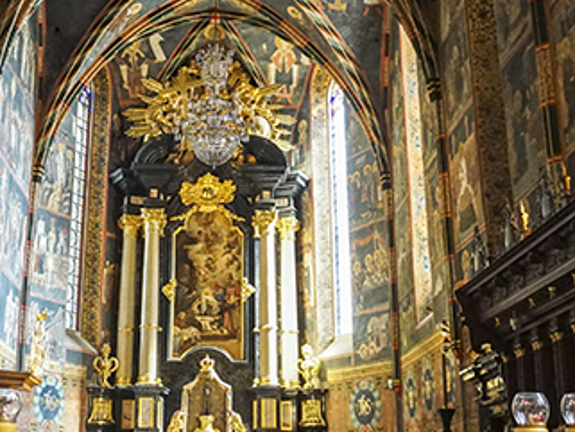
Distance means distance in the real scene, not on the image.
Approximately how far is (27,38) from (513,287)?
41.4 ft

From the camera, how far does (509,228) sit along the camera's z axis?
495 inches

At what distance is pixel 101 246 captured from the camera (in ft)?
80.8

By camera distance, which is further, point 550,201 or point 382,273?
point 382,273

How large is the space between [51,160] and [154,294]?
13.9 ft

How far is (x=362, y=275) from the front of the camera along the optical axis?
2255 cm

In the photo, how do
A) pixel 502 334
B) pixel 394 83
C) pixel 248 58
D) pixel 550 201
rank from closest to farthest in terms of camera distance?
pixel 550 201 < pixel 502 334 < pixel 394 83 < pixel 248 58

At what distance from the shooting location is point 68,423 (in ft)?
73.0

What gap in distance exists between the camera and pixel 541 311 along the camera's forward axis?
11738 mm

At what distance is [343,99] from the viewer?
25.0 m

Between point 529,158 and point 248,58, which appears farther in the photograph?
point 248,58

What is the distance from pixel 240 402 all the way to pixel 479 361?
10512 mm

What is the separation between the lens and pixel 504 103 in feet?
46.3

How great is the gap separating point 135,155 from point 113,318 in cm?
429

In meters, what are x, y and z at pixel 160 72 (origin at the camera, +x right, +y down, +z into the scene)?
(-3.47, -3.91, 25.73)

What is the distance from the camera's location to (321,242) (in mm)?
25077

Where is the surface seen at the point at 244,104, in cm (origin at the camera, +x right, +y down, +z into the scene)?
(-83, -214, 1826)

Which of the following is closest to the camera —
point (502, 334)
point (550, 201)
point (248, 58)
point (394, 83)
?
point (550, 201)

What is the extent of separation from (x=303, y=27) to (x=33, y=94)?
669cm

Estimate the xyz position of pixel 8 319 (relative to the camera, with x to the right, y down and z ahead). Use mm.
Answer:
(-5688, 2112, 19240)

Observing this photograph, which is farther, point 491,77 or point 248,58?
point 248,58

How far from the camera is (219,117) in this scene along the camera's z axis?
17.6 metres

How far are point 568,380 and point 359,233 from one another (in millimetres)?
11946
